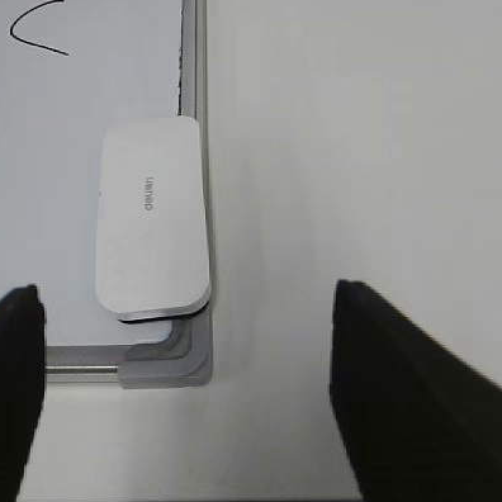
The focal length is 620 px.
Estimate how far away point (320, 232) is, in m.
0.372
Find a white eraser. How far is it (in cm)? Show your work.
Position in the image: (151, 235)
Endpoints: (98, 221), (205, 216)
Size in pixels = √((205 - 98)² + (221 - 216)²) = 107 px
Physical size ≈ 5.8 cm
Depth = focal length × physical size / size in pixels = 620 × 5.8 / 107 = 33.6 cm
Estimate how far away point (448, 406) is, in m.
0.078
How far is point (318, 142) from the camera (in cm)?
41.2
